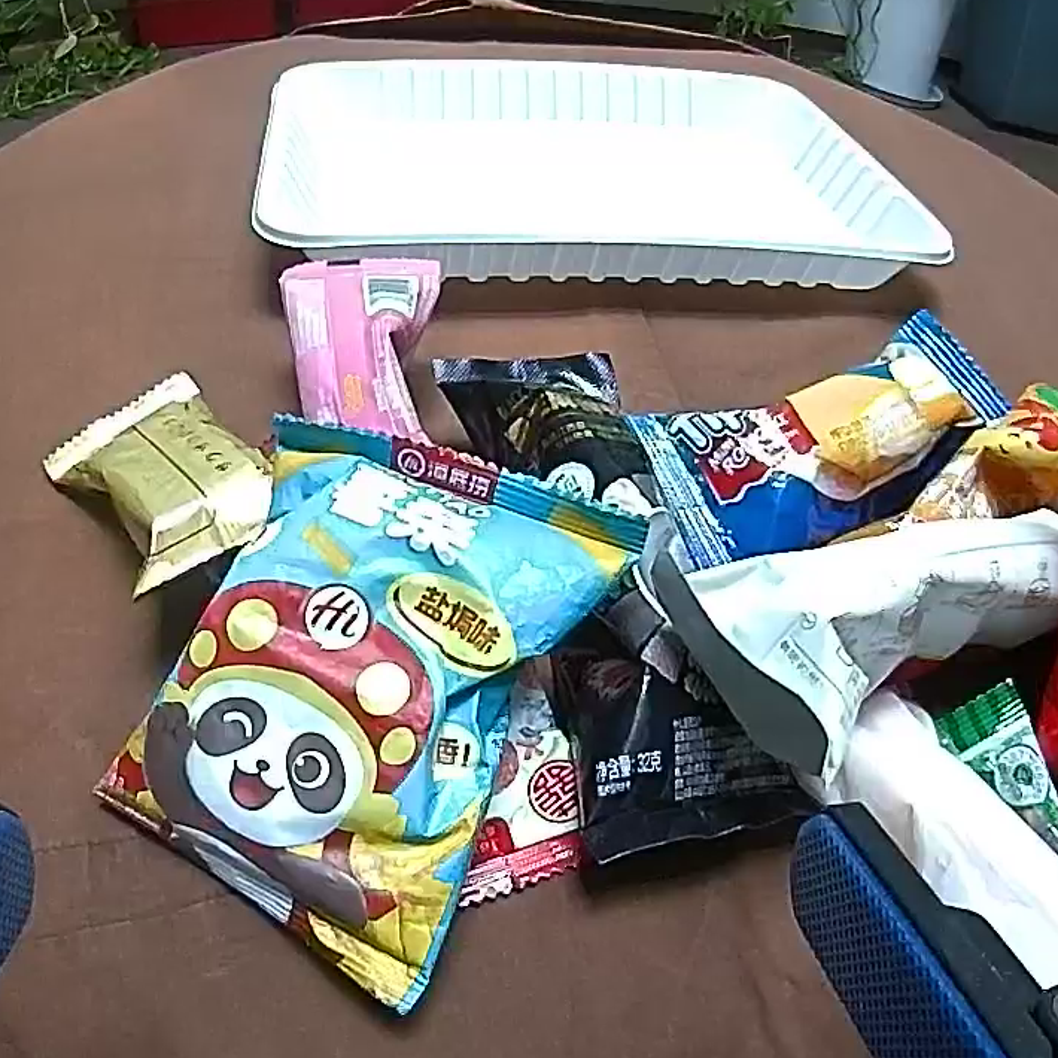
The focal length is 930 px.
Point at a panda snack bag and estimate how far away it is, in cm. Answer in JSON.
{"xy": [319, 747], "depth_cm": 19.2}
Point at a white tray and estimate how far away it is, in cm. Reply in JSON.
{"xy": [493, 167], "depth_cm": 45.6}
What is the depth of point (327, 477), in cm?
22.3
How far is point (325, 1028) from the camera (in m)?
0.183
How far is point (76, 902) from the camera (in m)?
0.199
